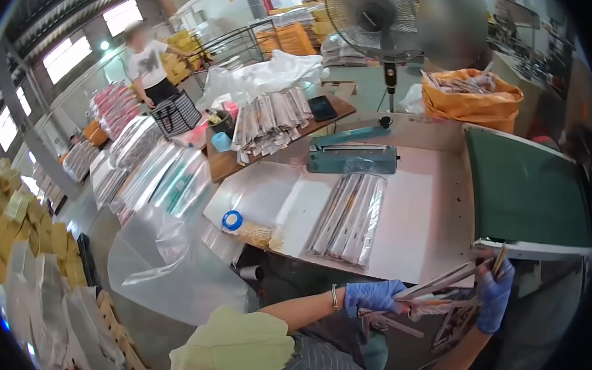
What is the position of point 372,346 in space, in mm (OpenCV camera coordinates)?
(229, 481, 449)

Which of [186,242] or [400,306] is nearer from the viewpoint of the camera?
[400,306]

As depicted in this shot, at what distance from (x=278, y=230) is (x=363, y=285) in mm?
369

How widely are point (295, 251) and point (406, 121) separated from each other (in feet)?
1.929

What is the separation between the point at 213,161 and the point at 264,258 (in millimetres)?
615

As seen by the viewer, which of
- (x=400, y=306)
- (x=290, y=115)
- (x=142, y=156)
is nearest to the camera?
(x=400, y=306)

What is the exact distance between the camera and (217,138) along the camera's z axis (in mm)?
716

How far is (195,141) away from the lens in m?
1.151

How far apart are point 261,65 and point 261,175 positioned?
1.463 metres

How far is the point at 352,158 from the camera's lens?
67.7cm

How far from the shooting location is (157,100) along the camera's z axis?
1.829 metres

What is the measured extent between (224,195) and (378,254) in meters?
0.521

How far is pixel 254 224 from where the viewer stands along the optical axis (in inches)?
27.23

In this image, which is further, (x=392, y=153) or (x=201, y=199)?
(x=201, y=199)

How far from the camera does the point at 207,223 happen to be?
91.1 cm

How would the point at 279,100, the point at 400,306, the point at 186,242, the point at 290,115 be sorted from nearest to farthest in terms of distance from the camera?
the point at 400,306 < the point at 186,242 < the point at 290,115 < the point at 279,100

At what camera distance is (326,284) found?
94.4 centimetres

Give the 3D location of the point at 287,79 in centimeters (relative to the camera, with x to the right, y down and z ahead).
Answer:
(-6.5, -83.7, 151.2)

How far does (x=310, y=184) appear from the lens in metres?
0.719

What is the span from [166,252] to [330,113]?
0.690 m

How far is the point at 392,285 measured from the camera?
323 millimetres

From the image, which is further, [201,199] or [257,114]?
[201,199]

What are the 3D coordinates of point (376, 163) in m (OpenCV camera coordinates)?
(0.266, -0.067, 0.655)
